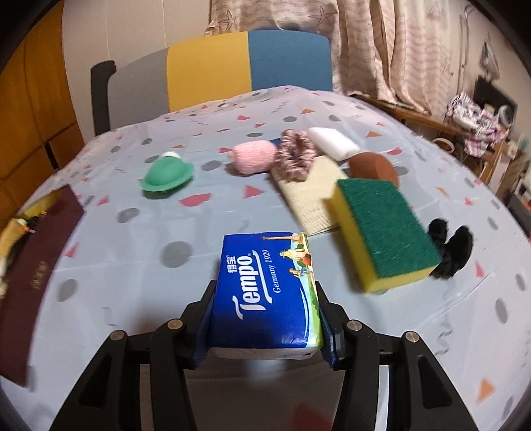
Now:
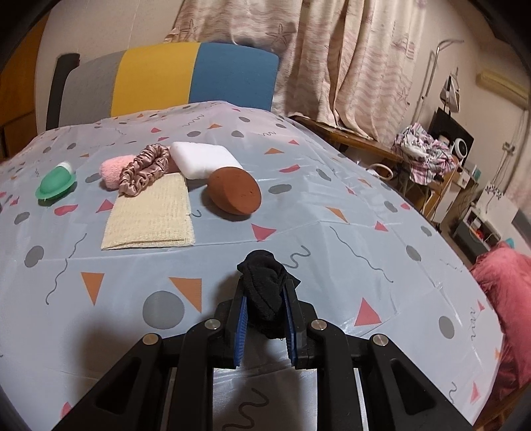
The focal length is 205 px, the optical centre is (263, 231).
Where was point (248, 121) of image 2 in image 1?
[333, 105]
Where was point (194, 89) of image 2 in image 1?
[255, 76]
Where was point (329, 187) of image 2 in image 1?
[428, 168]
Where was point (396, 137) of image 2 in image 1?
[446, 109]
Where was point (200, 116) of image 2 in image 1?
[285, 102]
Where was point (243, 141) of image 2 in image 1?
[343, 125]
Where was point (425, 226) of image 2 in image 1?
[494, 201]
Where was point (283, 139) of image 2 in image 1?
[371, 122]
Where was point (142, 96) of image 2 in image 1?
[201, 89]
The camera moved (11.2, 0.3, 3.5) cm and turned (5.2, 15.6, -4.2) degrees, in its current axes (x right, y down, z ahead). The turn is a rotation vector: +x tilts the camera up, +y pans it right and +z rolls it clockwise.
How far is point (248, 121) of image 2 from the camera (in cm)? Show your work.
In image 1: (333, 105)
Lens distortion: too large to triangulate
Depth ≈ 45.4 cm
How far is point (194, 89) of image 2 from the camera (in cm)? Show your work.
In image 1: (255, 76)
Lens distortion: too large to triangulate
Depth ≈ 68.1 cm
